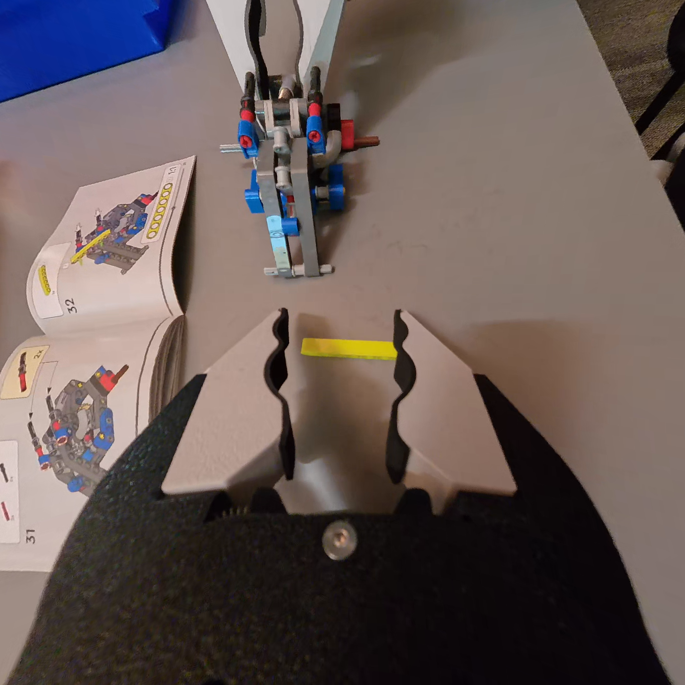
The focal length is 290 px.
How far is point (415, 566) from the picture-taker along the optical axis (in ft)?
0.154

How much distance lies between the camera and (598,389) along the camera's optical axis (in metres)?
0.128

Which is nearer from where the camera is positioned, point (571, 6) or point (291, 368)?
point (291, 368)

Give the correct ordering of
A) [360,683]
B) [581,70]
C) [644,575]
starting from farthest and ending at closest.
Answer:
[581,70], [644,575], [360,683]

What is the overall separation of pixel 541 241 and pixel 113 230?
26.7 cm

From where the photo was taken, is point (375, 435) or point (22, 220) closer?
point (375, 435)

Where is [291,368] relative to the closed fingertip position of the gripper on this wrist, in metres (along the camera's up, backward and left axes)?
(-0.029, -0.006, 0.028)

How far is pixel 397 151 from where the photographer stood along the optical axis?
7.26 inches

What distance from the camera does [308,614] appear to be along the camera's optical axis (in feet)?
0.137

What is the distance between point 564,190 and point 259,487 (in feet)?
0.664

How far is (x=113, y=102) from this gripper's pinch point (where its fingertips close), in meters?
0.306

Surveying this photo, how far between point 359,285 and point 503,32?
205mm

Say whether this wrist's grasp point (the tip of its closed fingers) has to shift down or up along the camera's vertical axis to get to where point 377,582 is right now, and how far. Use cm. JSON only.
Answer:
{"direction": "down", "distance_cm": 5.2}

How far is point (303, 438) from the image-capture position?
5.77 inches

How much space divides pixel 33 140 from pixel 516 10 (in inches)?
16.28

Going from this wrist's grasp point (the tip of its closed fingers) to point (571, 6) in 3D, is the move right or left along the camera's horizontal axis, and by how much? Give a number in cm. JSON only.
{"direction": "right", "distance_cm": 15.0}

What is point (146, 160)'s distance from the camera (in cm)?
22.9

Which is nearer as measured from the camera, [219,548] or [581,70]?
[219,548]

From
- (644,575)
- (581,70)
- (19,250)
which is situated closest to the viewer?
(644,575)

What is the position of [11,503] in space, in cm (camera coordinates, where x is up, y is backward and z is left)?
(-8.8, -15.6, 18.0)

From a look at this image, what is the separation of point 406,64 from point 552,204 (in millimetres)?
148

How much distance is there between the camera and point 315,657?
0.126ft

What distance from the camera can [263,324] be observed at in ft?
0.391

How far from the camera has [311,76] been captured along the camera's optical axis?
0.140 meters

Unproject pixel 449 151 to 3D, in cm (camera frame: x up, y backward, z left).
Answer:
(11.8, -17.7, -6.6)

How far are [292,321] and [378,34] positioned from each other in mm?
234

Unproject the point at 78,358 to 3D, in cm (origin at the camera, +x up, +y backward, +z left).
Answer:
(-0.9, -16.6, 15.2)
